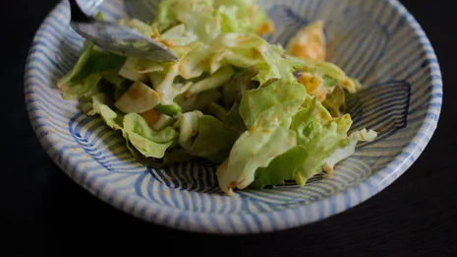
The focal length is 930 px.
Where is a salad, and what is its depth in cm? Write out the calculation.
Pixel: (222, 89)
Opposite edges: (84, 47), (375, 136)
Size in pixels = √((375 − 84)² + (136 − 47)²) = 304 px
Real size ≈ 16.6 cm
Distance = focal length × real size ÷ size in pixels = 930 × 16.6 ÷ 304 = 50.8 cm
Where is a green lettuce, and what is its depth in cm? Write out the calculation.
Pixel: (261, 132)
Opposite edges: (226, 193), (292, 81)
Size in pixels = √((292 − 226)² + (193 − 81)²) = 130 px
Real size ≈ 6.6 cm
Distance = focal length × real size ÷ size in pixels = 930 × 6.6 ÷ 130 = 47.2 cm
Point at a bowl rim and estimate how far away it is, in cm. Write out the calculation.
Pixel: (222, 219)
Opposite edges: (33, 127), (437, 118)
Size in pixels = √((437 − 33)² + (127 − 118)²) = 404 px
Real size ≈ 19.5 cm
Distance = focal length × real size ÷ size in pixels = 930 × 19.5 ÷ 404 = 44.9 cm
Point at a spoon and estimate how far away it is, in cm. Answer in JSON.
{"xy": [78, 15], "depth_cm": 52.7}
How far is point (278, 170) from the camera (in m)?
0.478
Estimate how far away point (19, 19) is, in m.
0.626
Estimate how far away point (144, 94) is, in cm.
49.9
